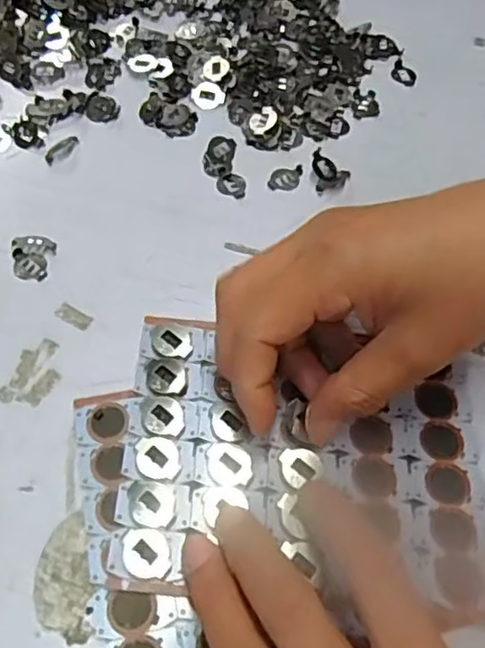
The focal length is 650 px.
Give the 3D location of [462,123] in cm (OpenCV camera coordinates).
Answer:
(13.9, -12.7, 40.6)

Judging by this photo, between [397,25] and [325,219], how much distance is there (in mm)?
257

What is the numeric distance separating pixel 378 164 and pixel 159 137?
132 millimetres

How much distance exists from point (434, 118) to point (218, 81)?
139mm

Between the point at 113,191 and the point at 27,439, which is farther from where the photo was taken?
the point at 113,191

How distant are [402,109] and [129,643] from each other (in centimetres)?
32.7

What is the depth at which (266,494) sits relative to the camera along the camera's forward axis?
275 mm

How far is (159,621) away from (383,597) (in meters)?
0.084

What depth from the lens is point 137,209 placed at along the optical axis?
35.0 cm

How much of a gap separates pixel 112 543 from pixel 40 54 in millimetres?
309

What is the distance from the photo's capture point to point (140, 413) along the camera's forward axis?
287mm

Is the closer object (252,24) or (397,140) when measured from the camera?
(397,140)

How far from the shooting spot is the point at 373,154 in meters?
0.384

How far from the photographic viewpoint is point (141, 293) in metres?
0.323

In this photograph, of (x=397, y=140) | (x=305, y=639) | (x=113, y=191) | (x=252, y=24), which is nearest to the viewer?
(x=305, y=639)

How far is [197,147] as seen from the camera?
37.2 centimetres

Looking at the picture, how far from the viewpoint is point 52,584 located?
25.7 centimetres

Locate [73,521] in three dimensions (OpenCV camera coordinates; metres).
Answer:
(-0.068, 0.079, 0.269)

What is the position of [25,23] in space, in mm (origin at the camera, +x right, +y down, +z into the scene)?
(-143, -198, 404)

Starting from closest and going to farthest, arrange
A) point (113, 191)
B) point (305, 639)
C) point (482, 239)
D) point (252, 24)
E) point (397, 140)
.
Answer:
point (305, 639) < point (482, 239) < point (113, 191) < point (397, 140) < point (252, 24)

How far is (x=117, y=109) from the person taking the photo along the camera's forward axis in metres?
0.384

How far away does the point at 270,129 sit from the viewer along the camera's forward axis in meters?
0.379

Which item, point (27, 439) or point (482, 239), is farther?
point (27, 439)
